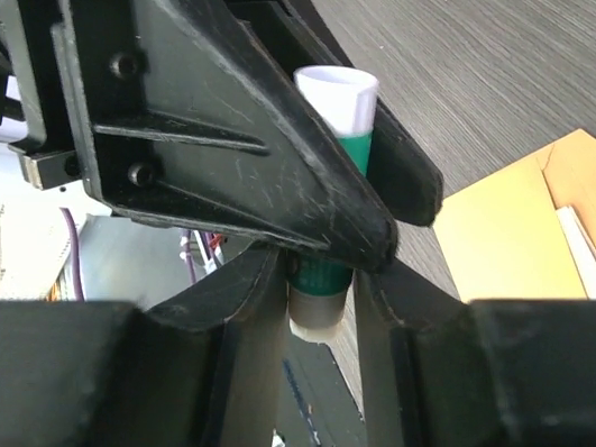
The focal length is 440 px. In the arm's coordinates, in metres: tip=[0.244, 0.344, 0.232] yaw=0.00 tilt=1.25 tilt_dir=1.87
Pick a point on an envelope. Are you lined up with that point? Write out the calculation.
Envelope: pixel (500, 233)
Where the gripper would land if lowered straight down: (320, 232)
Gap right in the picture ≈ -0.014 m (measured parallel to the ground, though from here the point appears right of the landing spot)
Gap up in the picture ≈ 0.024 m
Picture right, in the arm's axes = (cos(yaw), sin(yaw)) = (cos(0.00), sin(0.00)) = (1.000, 0.000)
Picture up, in the arm's axes = (-sin(yaw), cos(yaw)) = (0.000, 1.000)
Move = gap right · picture right + gap up · picture up = -0.014 · (1.000, 0.000) + 0.024 · (0.000, 1.000) = (-0.014, 0.024) m
New position = tip + move = (0.244, 0.344) + (-0.014, 0.024) = (0.230, 0.368) m
Length of the move = √((-0.014)² + 0.024²) = 0.028 m
Lined up (within 0.02 m)? 0.028 ≥ 0.02, so no
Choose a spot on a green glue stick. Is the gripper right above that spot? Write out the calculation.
Green glue stick: pixel (340, 92)
Where the gripper would land if lowered straight down: (320, 232)
Gap right in the picture ≈ 0.046 m
Gap up in the picture ≈ 0.020 m
Picture right, in the arm's axes = (cos(yaw), sin(yaw)) = (cos(0.00), sin(0.00)) = (1.000, 0.000)
Picture up, in the arm's axes = (-sin(yaw), cos(yaw)) = (0.000, 1.000)
Move = gap right · picture right + gap up · picture up = 0.046 · (1.000, 0.000) + 0.020 · (0.000, 1.000) = (0.046, 0.020) m
New position = tip + move = (0.244, 0.344) + (0.046, 0.020) = (0.290, 0.364) m
Length of the move = √(0.046² + 0.020²) = 0.050 m
Lined up (within 0.02 m)? 0.050 ≥ 0.02, so no
